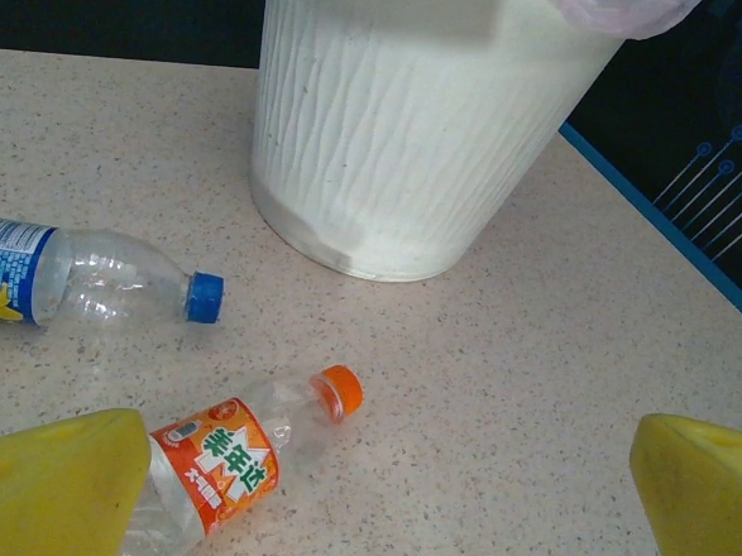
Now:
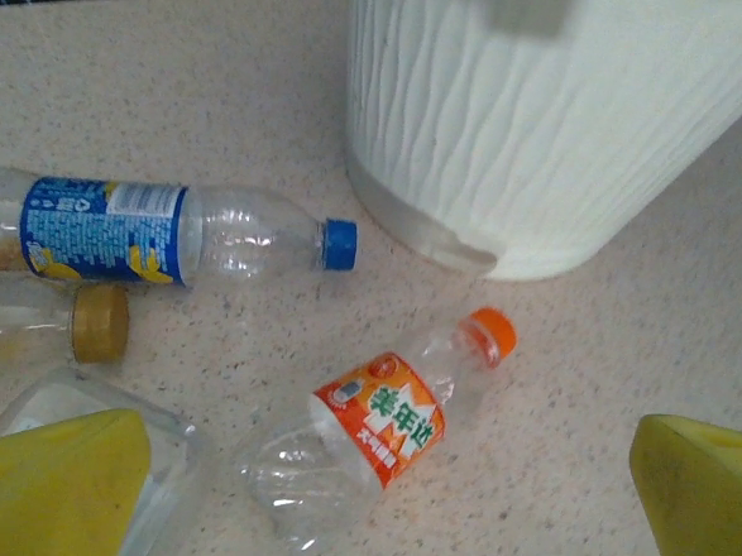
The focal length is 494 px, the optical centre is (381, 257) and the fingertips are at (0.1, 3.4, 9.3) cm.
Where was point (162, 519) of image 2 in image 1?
out of view
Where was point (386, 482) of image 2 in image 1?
[209, 524]
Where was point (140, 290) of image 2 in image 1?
out of view
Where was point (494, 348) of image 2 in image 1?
[340, 404]
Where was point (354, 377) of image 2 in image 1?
[193, 419]
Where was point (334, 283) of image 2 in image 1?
[197, 336]
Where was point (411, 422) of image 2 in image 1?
[242, 464]
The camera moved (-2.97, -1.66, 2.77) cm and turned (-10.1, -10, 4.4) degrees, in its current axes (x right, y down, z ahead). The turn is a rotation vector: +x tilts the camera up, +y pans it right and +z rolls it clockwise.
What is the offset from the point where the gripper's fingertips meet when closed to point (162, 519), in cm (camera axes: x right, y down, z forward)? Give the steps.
Match in image 1: out of view, so can't triangulate
Depth ≈ 19.3 cm
Right of the camera ≈ -8.7 cm
Down from the camera ≈ 10.4 cm
From the fingertips = (right, down, depth) - fingertips = (-8.7, 10.4, 19.3) - (0.1, 3.4, 9.3) = (-8.8, 7.0, 10.0) cm
Between the fingers? no
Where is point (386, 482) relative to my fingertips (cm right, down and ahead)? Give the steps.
Match in image 1: (209, 524)
Lens distortion: small
Without the rotation = (209, 524) rotated by (10.1, 10, -4.4) degrees = (325, 420)
Disparity in y = 420 - 482 = -62 px
Pixels from centre = 420 - 257 = 163 px
Depth = (focal length × move down - pixels from centre × move ahead) / disparity = (494 × (-1.66) - 163 × 2.77) / (-62) = (-820.04 - 451.51) / (-62) = -1271.55 / (-62) = 20.5 cm
Right of the camera = (x - centre x) × depth / focal length = (386 - 381) × 20.5 / 494 = 0.2 cm
Down from the camera = (y - centre y) × depth / focal length = (482 - 257) × 20.5 / 494 = 9.3 cm
From the fingertips = (right, down, depth) - fingertips = (0.2, 9.3, 20.5) - (0.1, 3.4, 9.3) = (0.1, 5.9, 11.2) cm
Between the fingers? no
